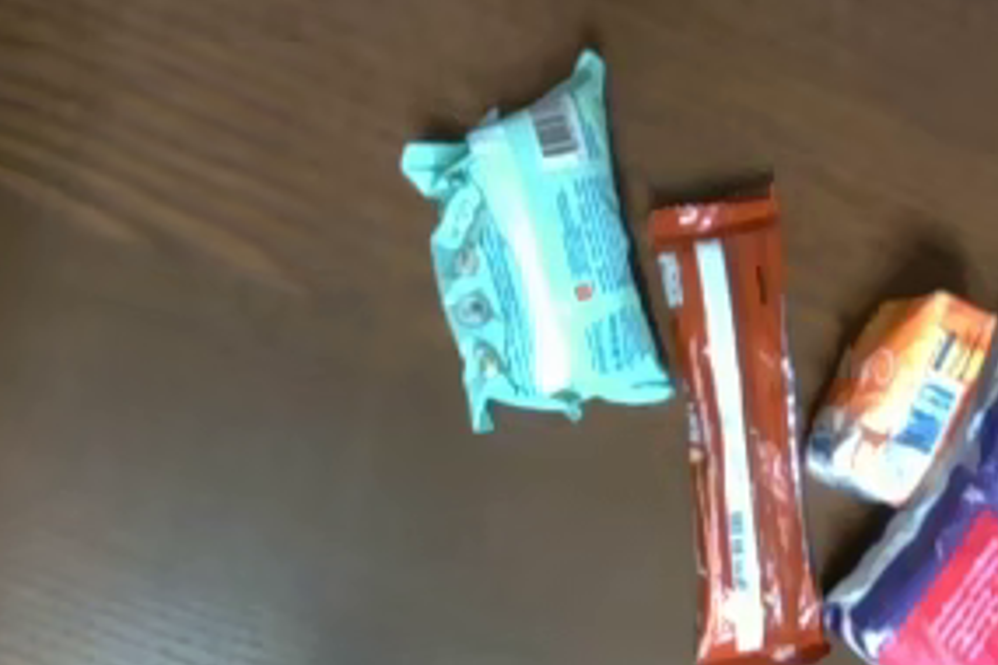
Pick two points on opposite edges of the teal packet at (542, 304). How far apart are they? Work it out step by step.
Actual span ≈ 10.4 cm
Opposite edges: (503, 117), (565, 412)
Apparent span = √((565 - 503)² + (412 - 117)²) = 301 px
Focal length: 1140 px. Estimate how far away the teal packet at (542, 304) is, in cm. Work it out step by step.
Depth = focal length × actual span / apparent span = 1140 × 10.4 / 301 = 39.4 cm
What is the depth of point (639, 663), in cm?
43.8
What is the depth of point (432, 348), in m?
0.42
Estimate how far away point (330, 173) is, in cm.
41.7
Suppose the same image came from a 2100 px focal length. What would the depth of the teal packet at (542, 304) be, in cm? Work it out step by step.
Depth = focal length × actual span / apparent span = 2100 × 10.4 / 301 = 72.6 cm
